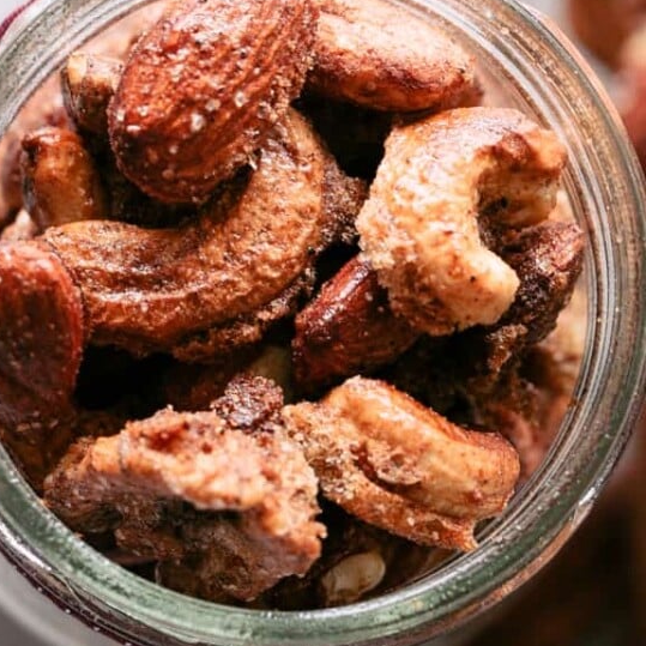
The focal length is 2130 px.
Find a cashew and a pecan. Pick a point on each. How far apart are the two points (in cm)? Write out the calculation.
Cashew: pixel (206, 252), depth ~ 22.0 cm
Pecan: pixel (198, 499), depth ~ 20.0 cm
Offset across the image ~ 2.3 cm
Depth offset = 22.0 - 20.0 = 2.0 cm
Straight-line distance = sqrt(offset across the image**2 + depth offset**2) = sqrt(2.3**2 + 2.0**2) = 3.0 cm
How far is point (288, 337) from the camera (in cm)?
22.7
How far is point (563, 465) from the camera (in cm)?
23.0
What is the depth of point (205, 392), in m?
0.222
